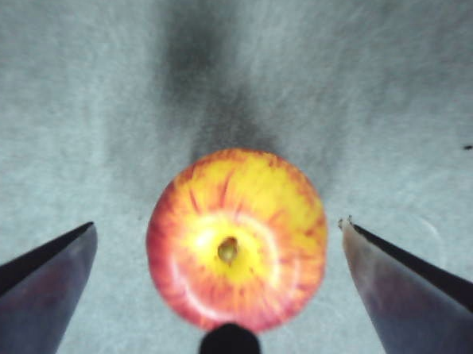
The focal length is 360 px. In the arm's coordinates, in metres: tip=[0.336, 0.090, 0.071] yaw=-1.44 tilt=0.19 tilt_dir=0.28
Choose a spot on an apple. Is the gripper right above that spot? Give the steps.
Apple: at (236, 240)
Spot straight below the gripper: (224, 231)
Gap right in the picture ≈ 0.005 m
Gap up in the picture ≈ 0.000 m
Picture right, in the arm's axes = (cos(yaw), sin(yaw)) = (cos(-1.44), sin(-1.44)) = (0.130, -0.991)
Picture up, in the arm's axes = (-sin(yaw), cos(yaw)) = (0.991, 0.130)
Move = gap right × picture right + gap up × picture up = 0.005 × (0.130, -0.991) + 0.000 × (0.991, 0.130) = (0.001, -0.005) m
Goal = tip + move = (0.336, 0.090) + (0.001, -0.005) = (0.337, 0.085) m
Length of the move = √(0.001² + (-0.005)²) = 0.005 m
Lined up (within 0.02 m)? 0.005 < 0.02, so yes
